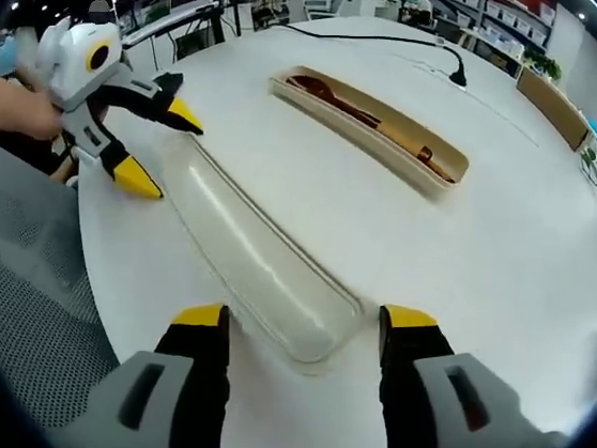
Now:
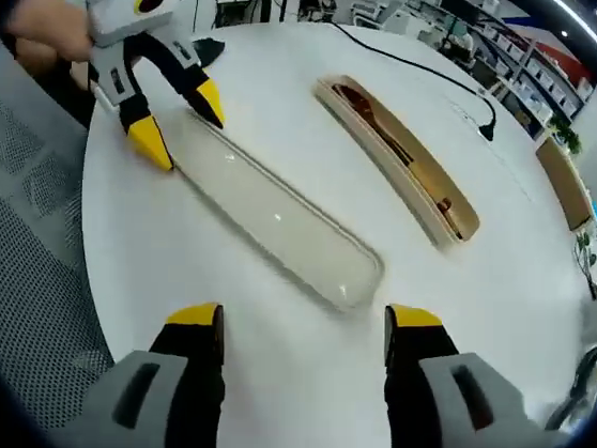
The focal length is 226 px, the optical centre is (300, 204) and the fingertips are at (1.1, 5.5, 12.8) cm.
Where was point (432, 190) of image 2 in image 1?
[408, 144]
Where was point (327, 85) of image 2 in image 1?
[281, 80]
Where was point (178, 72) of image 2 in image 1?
[145, 104]
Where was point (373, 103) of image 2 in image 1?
[331, 82]
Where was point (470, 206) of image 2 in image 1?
[454, 149]
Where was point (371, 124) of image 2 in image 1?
[331, 101]
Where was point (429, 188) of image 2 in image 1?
[404, 143]
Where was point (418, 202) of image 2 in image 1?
[396, 160]
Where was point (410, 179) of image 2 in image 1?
[380, 139]
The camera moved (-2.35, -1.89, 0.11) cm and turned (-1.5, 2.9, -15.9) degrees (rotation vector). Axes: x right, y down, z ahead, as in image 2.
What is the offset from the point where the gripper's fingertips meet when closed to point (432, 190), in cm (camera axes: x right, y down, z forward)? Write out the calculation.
In image 1: (408, 144)
Lens distortion: too large to triangulate
Estimated depth ≈ 18.0 cm
Right of the camera ≈ 12.0 cm
Down from the camera ≈ -1.2 cm
From the fingertips = (right, down, depth) - fingertips = (12.0, -1.2, 18.0) - (1.1, 5.5, 12.8) = (10.9, -6.7, 5.2) cm
Between the fingers? no
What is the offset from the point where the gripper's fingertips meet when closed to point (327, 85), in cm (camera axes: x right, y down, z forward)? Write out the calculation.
In image 1: (281, 80)
Lens distortion: noticeable, but triangulation still works here
With the camera's turn undone = (281, 80) rotated by (1.5, -2.9, 15.9) degrees = (305, 70)
Shift in x = 305 - 327 = -22 px
Pixels from centre = 305 - 300 = 5 px
Depth = (focal length * move right - pixels from centre * move ahead) / shift = (226 * (-2.35) - 5 * 0.11) / (-22) = (-531.1 - 0.55) / (-22) = -531.65 / (-22) = 24.2 cm
Right of the camera ≈ 3.3 cm
Down from the camera ≈ -14.3 cm
From the fingertips = (right, down, depth) - fingertips = (3.3, -14.3, 24.2) - (1.1, 5.5, 12.8) = (2.2, -19.8, 11.4) cm
Between the fingers? no
